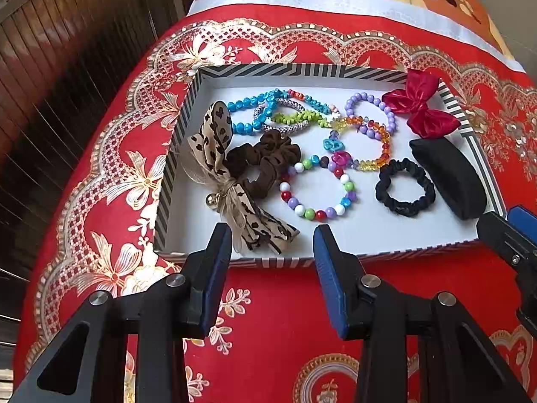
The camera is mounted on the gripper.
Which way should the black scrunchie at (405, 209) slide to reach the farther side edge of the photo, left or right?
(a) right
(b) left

(b) left

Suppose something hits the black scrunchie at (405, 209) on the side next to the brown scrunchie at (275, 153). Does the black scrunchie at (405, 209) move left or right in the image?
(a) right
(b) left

(a) right

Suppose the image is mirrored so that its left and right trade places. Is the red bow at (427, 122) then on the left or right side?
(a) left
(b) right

(a) left

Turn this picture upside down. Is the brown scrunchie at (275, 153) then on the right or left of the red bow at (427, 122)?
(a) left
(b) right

(b) right

